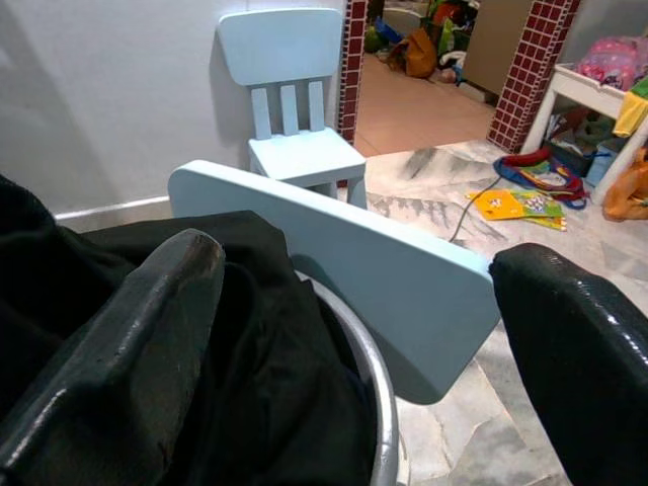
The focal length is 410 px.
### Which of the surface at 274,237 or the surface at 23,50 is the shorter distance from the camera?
Going with the surface at 274,237.

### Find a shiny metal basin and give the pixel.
380,406

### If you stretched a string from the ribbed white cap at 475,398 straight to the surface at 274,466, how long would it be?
I can't tell, because I don't see any ribbed white cap.

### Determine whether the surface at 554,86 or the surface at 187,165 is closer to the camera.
The surface at 187,165 is nearer.

